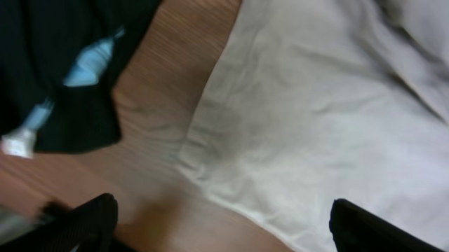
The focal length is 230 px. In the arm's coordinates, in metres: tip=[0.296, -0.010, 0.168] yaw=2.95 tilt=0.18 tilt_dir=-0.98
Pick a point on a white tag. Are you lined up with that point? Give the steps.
White tag: at (17, 141)
Spot straight below the gripper: (244, 107)
Error right in the picture ≈ -0.293 m
Error up in the picture ≈ -0.052 m
Picture right, in the arm's axes = (cos(yaw), sin(yaw)) = (cos(2.95), sin(2.95)) = (-0.982, 0.190)
Picture up, in the arm's axes = (-sin(yaw), cos(yaw)) = (-0.190, -0.982)
Move = error right * picture right + error up * picture up = -0.293 * (-0.982, 0.190) + (-0.052) * (-0.190, -0.982) = (0.298, -0.005) m
Target = tip + move = (0.296, -0.010) + (0.298, -0.005) = (0.594, -0.015) m
Length of the move = sqrt(0.298^2 + (-0.005)^2) = 0.298 m
Lined up (within 0.02 m)? 0.298 >= 0.02, so no
